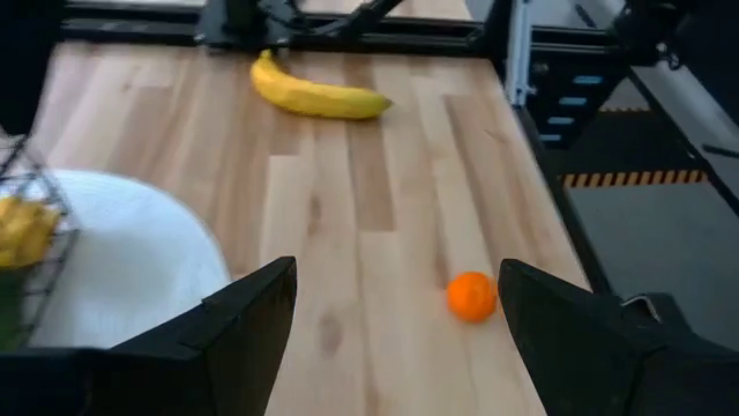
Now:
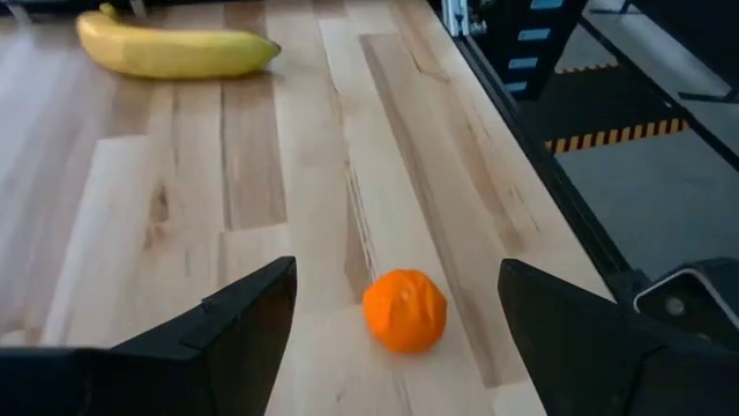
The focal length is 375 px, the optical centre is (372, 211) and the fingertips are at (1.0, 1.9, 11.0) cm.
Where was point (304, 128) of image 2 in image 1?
[405, 165]
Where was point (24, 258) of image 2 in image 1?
[236, 230]
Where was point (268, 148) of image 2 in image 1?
[382, 176]
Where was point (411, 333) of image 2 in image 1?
[478, 312]
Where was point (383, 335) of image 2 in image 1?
[460, 312]
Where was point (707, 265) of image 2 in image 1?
[652, 296]
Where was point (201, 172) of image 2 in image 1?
[339, 188]
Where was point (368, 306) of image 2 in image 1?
[451, 292]
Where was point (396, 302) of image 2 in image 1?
[471, 291]
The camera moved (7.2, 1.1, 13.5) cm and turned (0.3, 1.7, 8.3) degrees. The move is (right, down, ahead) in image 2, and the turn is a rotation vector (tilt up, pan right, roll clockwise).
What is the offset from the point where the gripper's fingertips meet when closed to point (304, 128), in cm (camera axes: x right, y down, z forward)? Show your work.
In image 1: (405, 165)
Lens distortion: small
Without the rotation = (405, 165) rotated by (-0.3, -1.7, -8.3) degrees = (387, 164)
Disparity in x = 387 - 304 = 83 px
Pixels from centre = 387 - 372 = 15 px
Depth = (focal length * move right - pixels from centre * move ahead) / disparity = (375 * 7.2 - 15 * 13.5) / 83 = (2700 - 202.5) / 83 = 2497.5 / 83 = 30.1 cm
Right of the camera = (x - centre x) * depth / focal length = (304 - 372) * 30.1 / 375 = -5.5 cm
Down from the camera = (y - centre y) * depth / focal length = (128 - 211) * 30.1 / 375 = -6.7 cm
Offset = (right, down, depth) - fingertips = (-5.5, -6.7, 30.1) - (1.0, 1.9, 11.0) = (-6.5, -8.6, 19.1) cm
Would the fingertips close on that exact spot? no
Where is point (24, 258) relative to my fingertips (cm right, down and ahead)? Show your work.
In image 1: (236, 230)
Lens distortion: small
Without the rotation = (236, 230) rotated by (-0.3, -1.7, -8.3) degrees = (228, 253)
Disparity in x = 228 - 24 = 204 px
Pixels from centre = 228 - 372 = -144 px
Depth = (focal length * move right - pixels from centre * move ahead) / disparity = (375 * 7.2 - (-144) * 13.5) / 204 = (2700 - (-1944)) / 204 = 4644 / 204 = 22.8 cm
Right of the camera ~ -21.4 cm
Down from the camera ~ 2.9 cm
Offset = (right, down, depth) - fingertips = (-21.4, 2.9, 22.8) - (1.0, 1.9, 11.0) = (-22.4, 1.0, 11.8) cm
Would the fingertips close on that exact spot? no
